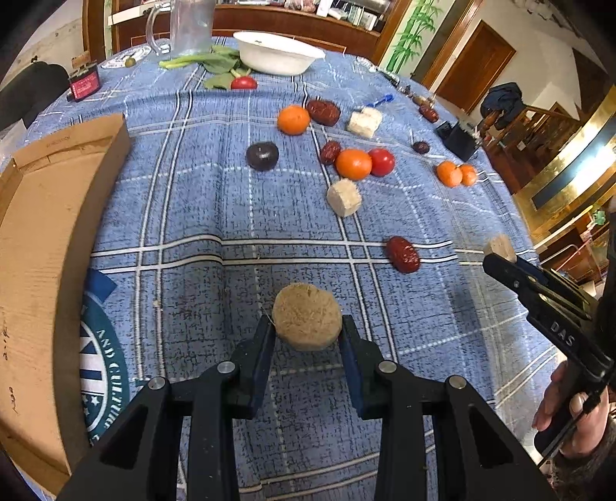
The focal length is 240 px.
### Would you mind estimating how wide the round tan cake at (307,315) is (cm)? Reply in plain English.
From the image, the width of the round tan cake at (307,315) is estimated at 3.2 cm.

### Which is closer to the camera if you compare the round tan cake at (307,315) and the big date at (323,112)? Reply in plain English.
Weighing the round tan cake at (307,315) against the big date at (323,112) for camera distance, the nearer is the round tan cake.

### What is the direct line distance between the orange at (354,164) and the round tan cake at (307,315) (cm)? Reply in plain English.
distance from the orange at (354,164) to the round tan cake at (307,315) is roughly 14.9 cm

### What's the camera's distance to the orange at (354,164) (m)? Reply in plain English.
Seen from the camera, the orange at (354,164) lies at a depth of 0.195 m.

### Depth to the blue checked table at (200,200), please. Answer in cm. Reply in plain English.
The range from the camera to the blue checked table at (200,200) is 15.9 cm.

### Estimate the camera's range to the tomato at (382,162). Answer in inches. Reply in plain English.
The tomato at (382,162) appears at a camera distance of 8.1 in.

